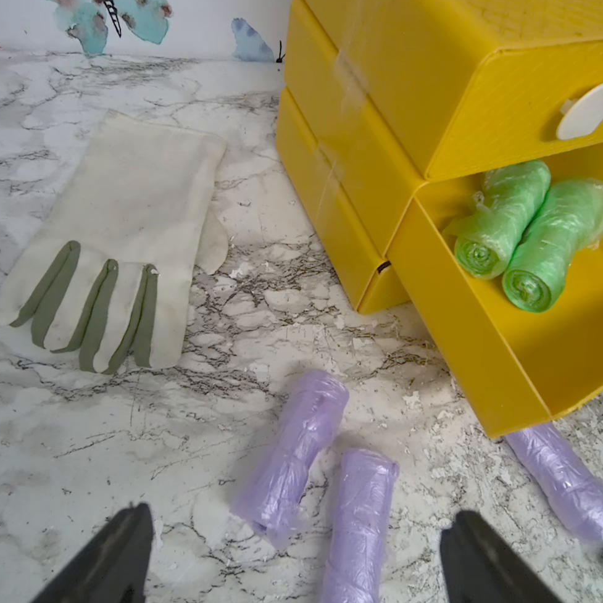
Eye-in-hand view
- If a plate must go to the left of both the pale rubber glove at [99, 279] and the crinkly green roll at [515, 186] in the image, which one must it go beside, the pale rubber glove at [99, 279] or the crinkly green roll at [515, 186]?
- The pale rubber glove.
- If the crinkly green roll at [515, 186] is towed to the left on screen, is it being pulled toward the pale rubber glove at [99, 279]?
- Yes.
